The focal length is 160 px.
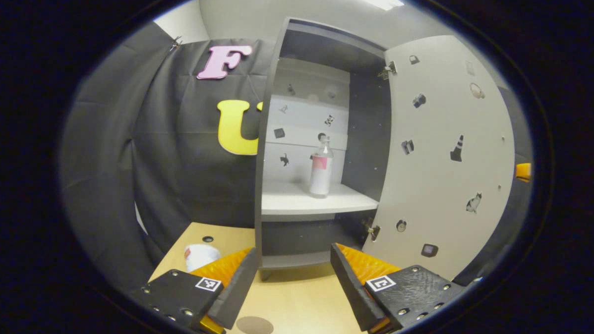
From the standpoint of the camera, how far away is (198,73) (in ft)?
2.122

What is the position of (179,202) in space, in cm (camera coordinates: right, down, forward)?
(-67.3, 23.1, 70.6)

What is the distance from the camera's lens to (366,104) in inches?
21.57

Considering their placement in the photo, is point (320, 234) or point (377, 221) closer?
point (377, 221)

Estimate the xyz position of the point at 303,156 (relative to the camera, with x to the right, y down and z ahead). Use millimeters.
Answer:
(28, -51, 662)

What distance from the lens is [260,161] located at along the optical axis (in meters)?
0.316

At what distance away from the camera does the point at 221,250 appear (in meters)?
0.562

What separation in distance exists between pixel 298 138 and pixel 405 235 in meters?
0.554

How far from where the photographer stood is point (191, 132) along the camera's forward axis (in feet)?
2.245

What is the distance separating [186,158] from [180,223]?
18.14 inches

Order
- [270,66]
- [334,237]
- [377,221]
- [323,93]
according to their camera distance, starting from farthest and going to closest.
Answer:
[323,93] > [334,237] > [377,221] > [270,66]

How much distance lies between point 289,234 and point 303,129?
0.486 m

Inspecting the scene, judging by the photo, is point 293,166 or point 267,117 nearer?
point 267,117

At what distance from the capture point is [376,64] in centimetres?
43.4

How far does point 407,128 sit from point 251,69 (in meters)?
0.873

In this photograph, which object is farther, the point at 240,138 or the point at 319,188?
the point at 240,138

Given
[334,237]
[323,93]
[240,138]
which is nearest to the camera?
[334,237]

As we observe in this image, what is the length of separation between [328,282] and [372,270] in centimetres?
53.0

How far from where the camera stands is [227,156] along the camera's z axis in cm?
75.0

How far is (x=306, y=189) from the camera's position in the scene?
22.59 inches

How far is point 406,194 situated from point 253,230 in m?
0.762

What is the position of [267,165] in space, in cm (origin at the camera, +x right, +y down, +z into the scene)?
(-12.2, -0.8, 63.5)

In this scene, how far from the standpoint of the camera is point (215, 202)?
76.5 centimetres
